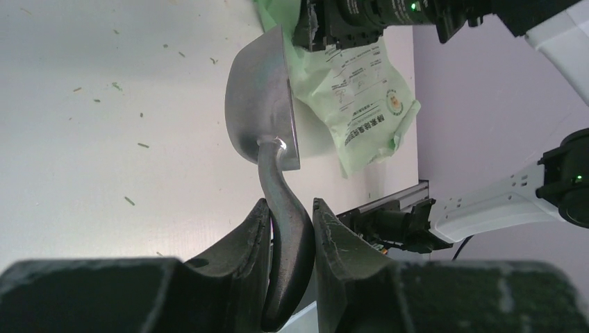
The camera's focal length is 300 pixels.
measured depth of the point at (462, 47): 74.7 cm
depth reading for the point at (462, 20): 23.5 cm
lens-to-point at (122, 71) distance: 27.6 cm
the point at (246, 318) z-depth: 7.1 cm
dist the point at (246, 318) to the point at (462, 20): 26.7 cm
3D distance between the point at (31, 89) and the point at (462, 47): 84.7 cm
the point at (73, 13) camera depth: 24.8 cm
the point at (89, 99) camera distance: 25.8 cm
